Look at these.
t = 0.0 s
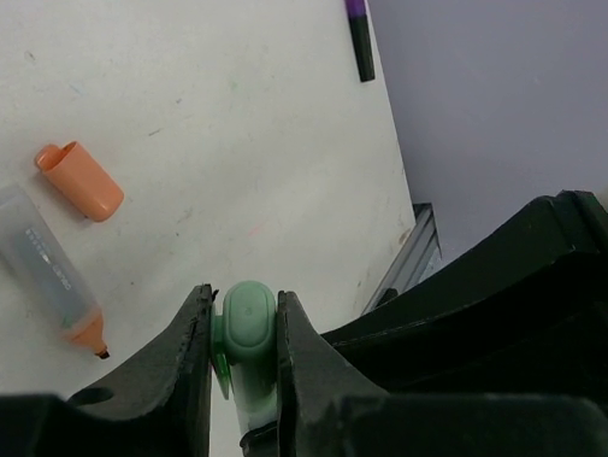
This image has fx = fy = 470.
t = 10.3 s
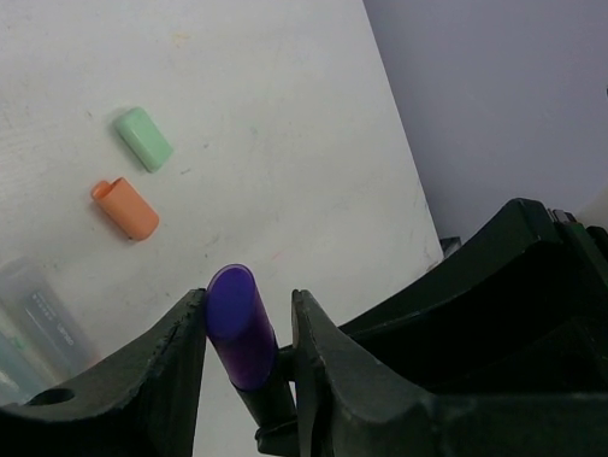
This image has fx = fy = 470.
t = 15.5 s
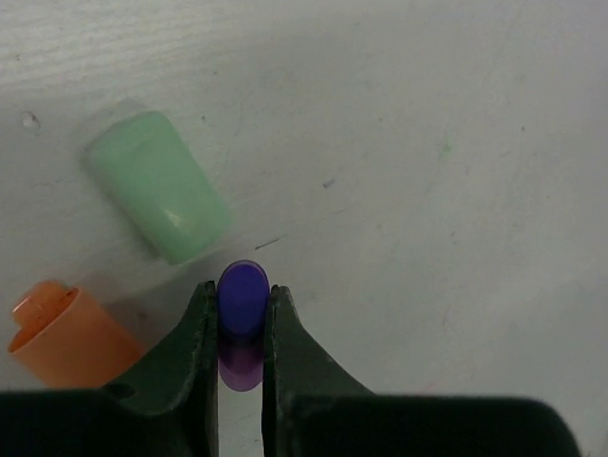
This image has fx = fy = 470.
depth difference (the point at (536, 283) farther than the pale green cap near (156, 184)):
14 centimeters.
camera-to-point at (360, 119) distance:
18 centimeters.
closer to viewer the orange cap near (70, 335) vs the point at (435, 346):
The orange cap near (70, 335).
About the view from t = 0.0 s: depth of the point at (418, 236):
69 centimeters.
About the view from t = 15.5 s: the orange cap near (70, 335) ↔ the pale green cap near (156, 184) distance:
5 centimeters.
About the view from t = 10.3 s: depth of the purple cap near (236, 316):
13 centimeters.
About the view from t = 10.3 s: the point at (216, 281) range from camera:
14 centimeters.
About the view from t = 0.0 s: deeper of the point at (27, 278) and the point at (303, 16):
The point at (303, 16).
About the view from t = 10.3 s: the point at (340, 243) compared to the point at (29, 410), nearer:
The point at (29, 410).
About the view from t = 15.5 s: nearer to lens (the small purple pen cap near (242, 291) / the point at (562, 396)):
The small purple pen cap near (242, 291).
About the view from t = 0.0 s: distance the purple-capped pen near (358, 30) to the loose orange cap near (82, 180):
40 centimeters.
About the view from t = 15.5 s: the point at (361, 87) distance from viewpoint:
18 centimeters.
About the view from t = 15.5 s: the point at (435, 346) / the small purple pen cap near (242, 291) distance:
13 centimeters.
